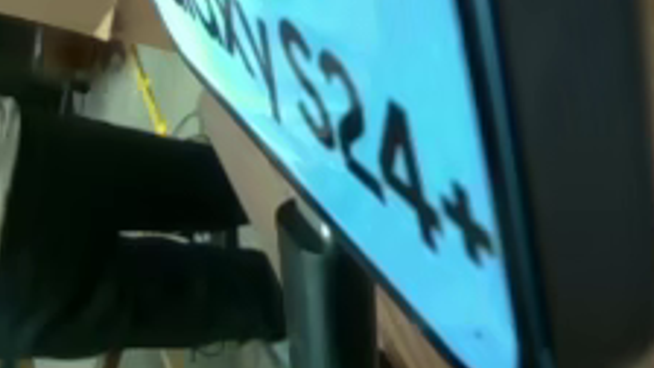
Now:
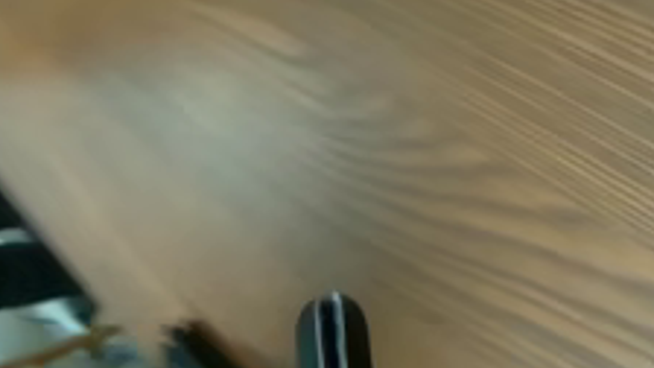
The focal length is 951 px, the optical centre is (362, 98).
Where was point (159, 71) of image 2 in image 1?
hidden
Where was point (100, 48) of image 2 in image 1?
hidden
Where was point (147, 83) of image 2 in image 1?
hidden
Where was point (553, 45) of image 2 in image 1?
out of view
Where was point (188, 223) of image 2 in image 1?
hidden
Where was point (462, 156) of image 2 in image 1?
out of view
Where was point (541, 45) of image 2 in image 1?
out of view
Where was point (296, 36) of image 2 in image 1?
hidden
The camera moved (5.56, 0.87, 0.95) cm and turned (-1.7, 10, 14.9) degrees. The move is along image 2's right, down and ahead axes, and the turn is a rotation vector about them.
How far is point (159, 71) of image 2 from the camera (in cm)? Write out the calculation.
Same point in image 1: hidden, so can't triangulate
Estimated depth ≈ 61.7 cm
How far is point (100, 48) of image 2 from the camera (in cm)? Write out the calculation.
Same point in image 1: hidden, so can't triangulate
Estimated depth ≈ 67.5 cm
